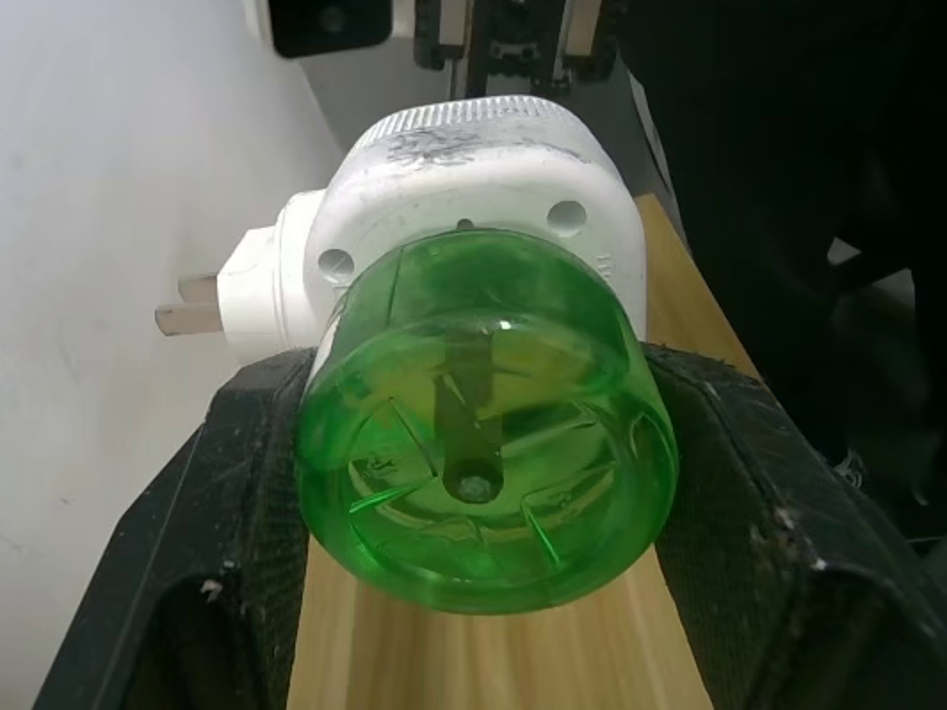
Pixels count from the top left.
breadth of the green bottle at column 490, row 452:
3.9 centimeters
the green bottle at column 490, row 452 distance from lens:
7.7 centimeters
